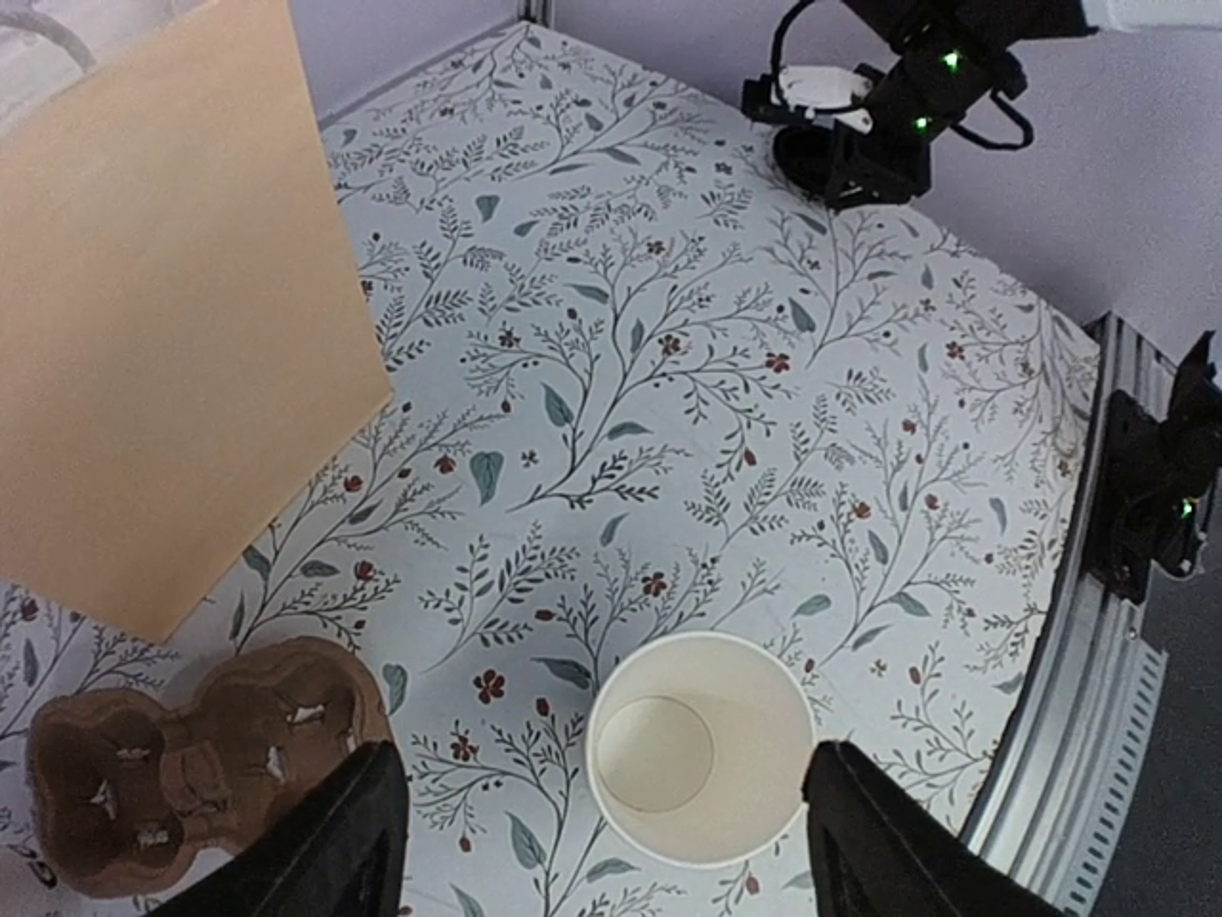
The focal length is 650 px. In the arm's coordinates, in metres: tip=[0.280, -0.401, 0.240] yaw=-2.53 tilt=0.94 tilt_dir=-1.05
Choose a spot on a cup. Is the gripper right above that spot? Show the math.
Cup: at (701, 725)
Going straight down, the gripper lands at: (549, 771)
Offset right in the picture ≈ 0.078 m
Offset up in the picture ≈ 0.025 m
Picture right, in the arm's axes = (cos(yaw), sin(yaw)) = (cos(-2.53), sin(-2.53)) = (-0.819, -0.574)
Picture up, in the arm's axes = (-sin(yaw), cos(yaw)) = (0.574, -0.819)
Move = offset right * picture right + offset up * picture up = 0.078 * (-0.819, -0.574) + 0.025 * (0.574, -0.819) = (-0.050, -0.065) m
Target = tip + move = (0.280, -0.401) + (-0.050, -0.065) = (0.230, -0.466) m
Length of the move = sqrt((-0.050)^2 + (-0.065)^2) = 0.082 m
Lined up (within 0.02 m)? 0.082 >= 0.02, so no
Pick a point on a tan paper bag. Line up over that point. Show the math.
Tan paper bag: at (193, 362)
Going straight down, the gripper lands at: (549, 771)
Offset right in the picture ≈ -0.156 m
Offset up in the picture ≈ 0.140 m
Picture right, in the arm's axes = (cos(yaw), sin(yaw)) = (cos(-2.53), sin(-2.53)) = (-0.819, -0.574)
Picture up, in the arm's axes = (-sin(yaw), cos(yaw)) = (0.574, -0.819)
Move = offset right * picture right + offset up * picture up = -0.156 * (-0.819, -0.574) + 0.140 * (0.574, -0.819) = (0.208, -0.025) m
Target = tip + move = (0.280, -0.401) + (0.208, -0.025) = (0.488, -0.426) m
Length of the move = sqrt(0.208^2 + (-0.025)^2) = 0.209 m
Lined up before the move (within 0.02 m)? 0.209 >= 0.02, so no
